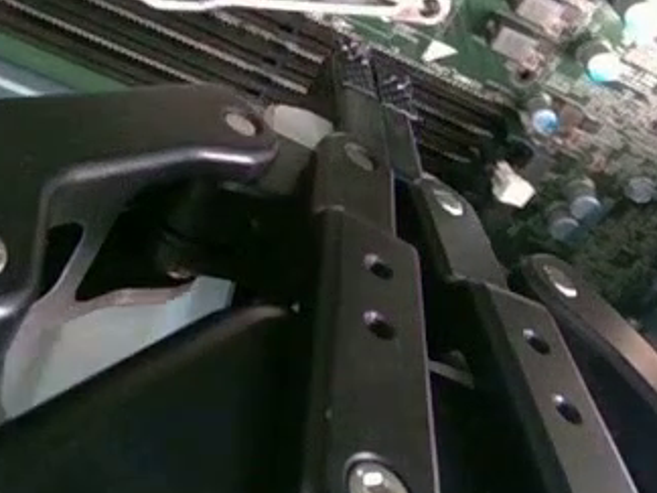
**Checking: how far is the surface at [347, 108] from the surface at [536, 216], in mm? Leave out the unit.**
115

**Let me know the depth of the surface at [264, 291]. (Unit: mm) Leave out the unit.**
113

**From the viewpoint of this shot, is the surface at [536, 216] under 130 mm away? Reply YES or NO.**
NO

**Distance of the surface at [71, 181] from camera < 64 mm? Reply YES or NO.**
NO

**Kindly provide the distance between the surface at [215, 388] and the surface at [203, 404]. (Unit: mm) Leave out the unit.**
3

